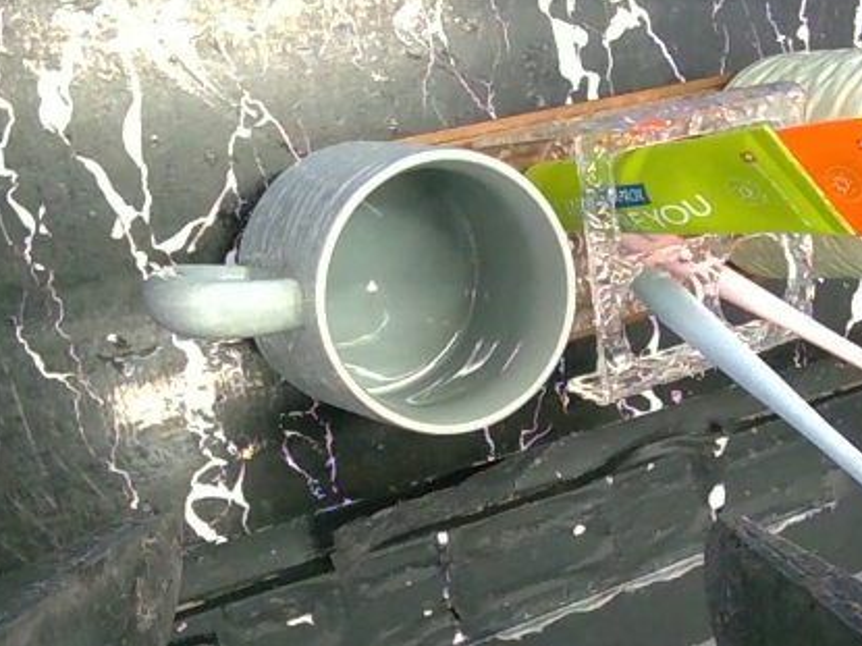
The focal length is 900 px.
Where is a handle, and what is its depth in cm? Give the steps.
Position in the image: (214, 300)
Edge pixels: (146, 302), (302, 302)
Apparent span = 302 - 146 = 156 px
Real span: about 4.8 cm
Distance from the camera = focal length * real span / apparent span = 900 * 4.8 / 156 = 27.7 cm
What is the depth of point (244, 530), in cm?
39.0
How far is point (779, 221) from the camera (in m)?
0.274
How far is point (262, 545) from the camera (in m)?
0.401
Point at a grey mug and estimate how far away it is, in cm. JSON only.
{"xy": [393, 287], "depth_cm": 37.6}
